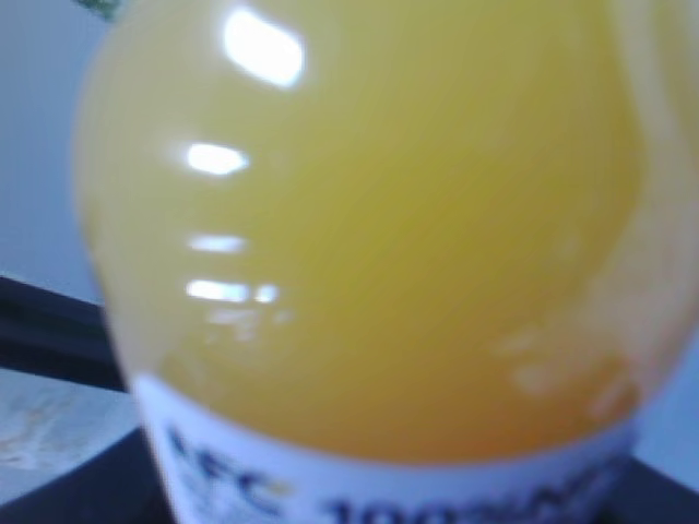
pixel (131, 473) distance from viewpoint (centimeters): 7.2
Euclidean distance pixel (131, 473) to pixel (27, 498) (centimeters): 1.2
measured depth of pixel (27, 498) (centimeters): 6.6
